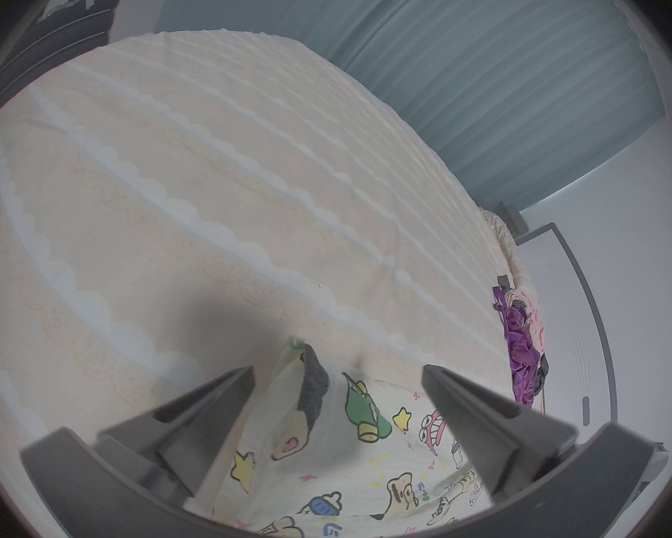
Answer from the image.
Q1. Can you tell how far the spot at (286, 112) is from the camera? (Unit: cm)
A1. 22.3 cm.

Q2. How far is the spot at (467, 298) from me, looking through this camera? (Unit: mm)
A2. 312 mm.

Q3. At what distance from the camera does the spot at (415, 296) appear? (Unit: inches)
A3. 8.2 in.

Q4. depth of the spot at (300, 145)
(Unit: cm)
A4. 20.5 cm.

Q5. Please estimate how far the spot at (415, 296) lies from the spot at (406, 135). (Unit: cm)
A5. 71.1 cm.

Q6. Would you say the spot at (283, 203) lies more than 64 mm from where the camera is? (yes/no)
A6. Yes.

